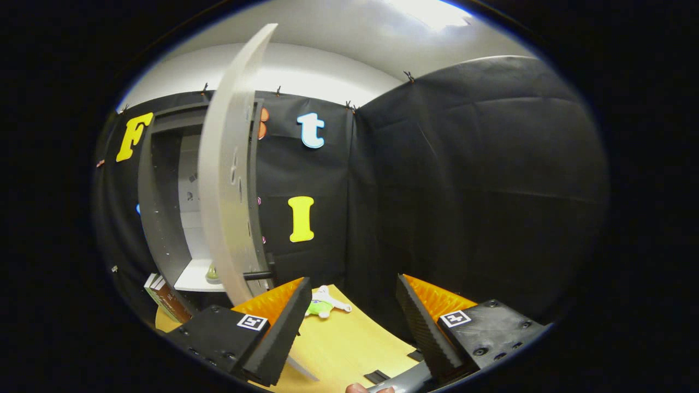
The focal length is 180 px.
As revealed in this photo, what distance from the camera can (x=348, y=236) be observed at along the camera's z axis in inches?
51.73

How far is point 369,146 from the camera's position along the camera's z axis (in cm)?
119.3

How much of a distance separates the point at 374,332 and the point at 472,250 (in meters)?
0.566

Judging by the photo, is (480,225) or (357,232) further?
(357,232)

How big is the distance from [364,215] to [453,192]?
2.302 feet

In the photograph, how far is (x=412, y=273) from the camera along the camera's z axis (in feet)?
2.967

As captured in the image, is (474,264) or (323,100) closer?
(474,264)

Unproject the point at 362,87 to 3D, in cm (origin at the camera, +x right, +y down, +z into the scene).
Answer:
(8.2, -123.7, 132.9)

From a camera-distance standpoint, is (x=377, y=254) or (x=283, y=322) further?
(x=377, y=254)

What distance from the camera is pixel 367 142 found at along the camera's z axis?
1.212 meters

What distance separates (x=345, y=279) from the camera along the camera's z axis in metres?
1.369

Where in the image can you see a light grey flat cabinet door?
[226,180]

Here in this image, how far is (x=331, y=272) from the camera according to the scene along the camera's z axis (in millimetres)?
1288

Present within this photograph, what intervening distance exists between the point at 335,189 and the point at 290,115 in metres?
0.673

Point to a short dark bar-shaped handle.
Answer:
(256, 276)

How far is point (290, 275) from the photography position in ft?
3.622

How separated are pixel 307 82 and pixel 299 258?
154.1 centimetres

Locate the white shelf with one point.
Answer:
[190,278]

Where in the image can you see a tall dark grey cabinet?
(156,207)

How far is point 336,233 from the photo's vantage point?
4.195 ft

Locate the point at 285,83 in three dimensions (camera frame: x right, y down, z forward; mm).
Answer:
(-517, -1040, 974)
